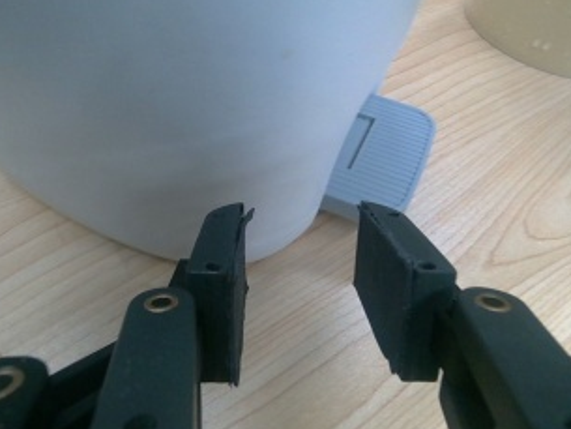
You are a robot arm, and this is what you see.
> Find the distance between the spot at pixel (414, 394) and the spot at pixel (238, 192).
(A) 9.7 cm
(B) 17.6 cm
A
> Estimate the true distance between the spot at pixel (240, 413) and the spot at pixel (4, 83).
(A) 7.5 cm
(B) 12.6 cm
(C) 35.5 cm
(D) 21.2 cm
B
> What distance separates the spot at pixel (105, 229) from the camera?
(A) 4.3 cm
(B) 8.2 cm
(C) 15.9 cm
C
